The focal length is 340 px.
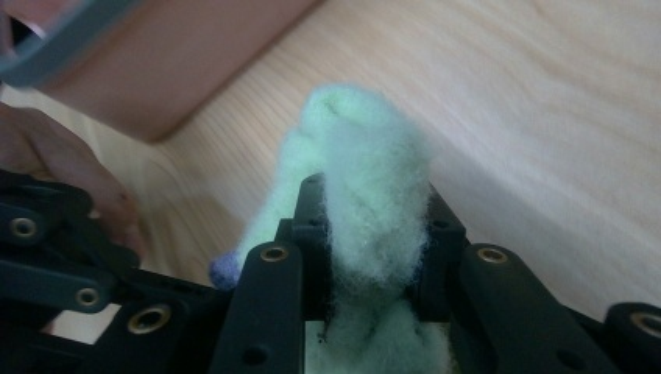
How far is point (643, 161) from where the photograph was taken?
126mm

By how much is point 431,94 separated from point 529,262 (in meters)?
0.09

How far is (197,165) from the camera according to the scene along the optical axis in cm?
21.3

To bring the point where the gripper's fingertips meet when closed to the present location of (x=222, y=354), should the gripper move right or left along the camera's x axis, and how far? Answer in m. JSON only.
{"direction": "left", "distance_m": 0.024}

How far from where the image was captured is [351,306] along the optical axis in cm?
8.1

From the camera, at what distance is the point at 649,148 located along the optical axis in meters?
0.13

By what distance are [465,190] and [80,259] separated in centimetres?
13.8

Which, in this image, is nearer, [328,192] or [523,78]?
[328,192]

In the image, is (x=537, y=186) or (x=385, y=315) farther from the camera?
(x=537, y=186)

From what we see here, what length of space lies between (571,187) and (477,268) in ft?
0.30

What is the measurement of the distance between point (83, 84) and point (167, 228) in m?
0.09

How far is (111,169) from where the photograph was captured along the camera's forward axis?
24.5 centimetres

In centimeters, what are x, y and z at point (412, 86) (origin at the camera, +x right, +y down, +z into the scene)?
(4.3, -5.2, 17.7)

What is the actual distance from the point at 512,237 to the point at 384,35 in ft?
0.44

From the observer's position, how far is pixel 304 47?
219mm

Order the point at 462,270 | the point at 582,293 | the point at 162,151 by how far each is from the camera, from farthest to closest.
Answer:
the point at 162,151 > the point at 582,293 > the point at 462,270

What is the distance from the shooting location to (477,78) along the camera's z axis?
165 millimetres

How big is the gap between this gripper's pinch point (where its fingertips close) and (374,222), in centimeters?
3.5

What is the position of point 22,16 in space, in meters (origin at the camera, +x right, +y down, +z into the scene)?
(-0.226, -0.126, 0.249)

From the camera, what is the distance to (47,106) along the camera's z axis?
0.31 m

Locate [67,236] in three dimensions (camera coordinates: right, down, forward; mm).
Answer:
(-67, 13, 86)

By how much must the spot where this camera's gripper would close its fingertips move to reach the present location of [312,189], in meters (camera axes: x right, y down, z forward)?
(-0.014, -0.006, -0.021)

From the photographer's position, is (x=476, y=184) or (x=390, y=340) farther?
(x=476, y=184)

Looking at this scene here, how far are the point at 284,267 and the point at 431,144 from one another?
0.11m

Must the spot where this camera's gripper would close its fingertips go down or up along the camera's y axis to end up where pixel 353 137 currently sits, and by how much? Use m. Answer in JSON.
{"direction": "up", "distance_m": 0.019}

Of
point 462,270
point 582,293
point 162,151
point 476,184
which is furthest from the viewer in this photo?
point 162,151

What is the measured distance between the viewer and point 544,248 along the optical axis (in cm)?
12.7
